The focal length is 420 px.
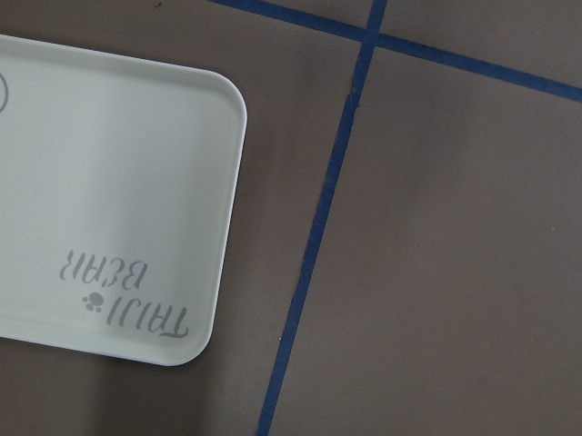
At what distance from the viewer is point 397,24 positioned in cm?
31.7

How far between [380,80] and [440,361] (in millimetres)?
225

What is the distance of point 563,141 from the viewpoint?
1.063 feet

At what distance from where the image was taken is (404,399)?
1.105 ft

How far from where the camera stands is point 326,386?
33.5 centimetres

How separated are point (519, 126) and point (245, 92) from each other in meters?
0.212

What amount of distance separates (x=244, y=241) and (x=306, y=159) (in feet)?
0.261

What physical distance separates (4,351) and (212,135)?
0.779 feet

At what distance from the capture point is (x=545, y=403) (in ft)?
1.110

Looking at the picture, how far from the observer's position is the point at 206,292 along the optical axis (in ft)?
1.076

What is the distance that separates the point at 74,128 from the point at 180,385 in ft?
0.709

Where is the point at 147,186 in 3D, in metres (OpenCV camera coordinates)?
(-0.111, -0.023, 0.322)

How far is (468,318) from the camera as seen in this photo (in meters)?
0.333

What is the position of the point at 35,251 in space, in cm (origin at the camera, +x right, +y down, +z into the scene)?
(-19.8, 2.7, 32.5)

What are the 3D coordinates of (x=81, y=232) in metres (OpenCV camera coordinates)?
(-0.163, 0.012, 0.324)

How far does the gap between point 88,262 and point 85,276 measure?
0.011 meters

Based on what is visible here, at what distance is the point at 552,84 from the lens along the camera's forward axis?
0.321 metres

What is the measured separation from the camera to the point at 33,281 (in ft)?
1.071
